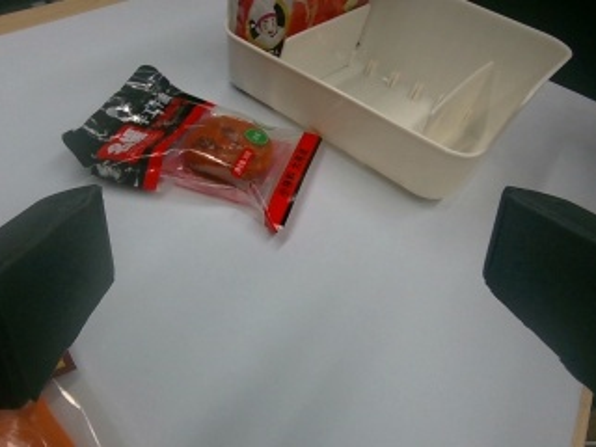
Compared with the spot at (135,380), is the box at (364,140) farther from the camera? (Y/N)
Y
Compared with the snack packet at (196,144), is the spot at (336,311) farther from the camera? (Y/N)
N
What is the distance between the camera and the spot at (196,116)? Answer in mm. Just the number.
296
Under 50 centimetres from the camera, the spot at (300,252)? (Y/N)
Y
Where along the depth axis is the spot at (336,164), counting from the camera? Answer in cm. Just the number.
31.2
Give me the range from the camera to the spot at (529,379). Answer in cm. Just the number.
22.5
